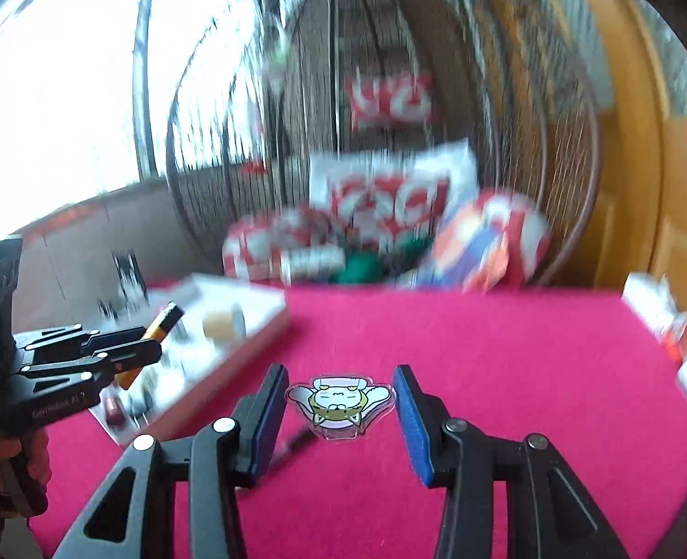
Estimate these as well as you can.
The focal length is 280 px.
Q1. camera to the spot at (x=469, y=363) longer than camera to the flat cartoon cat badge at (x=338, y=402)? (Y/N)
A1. Y

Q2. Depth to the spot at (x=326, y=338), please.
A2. 37.5 cm

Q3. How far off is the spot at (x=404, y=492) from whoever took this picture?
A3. 17.3 cm

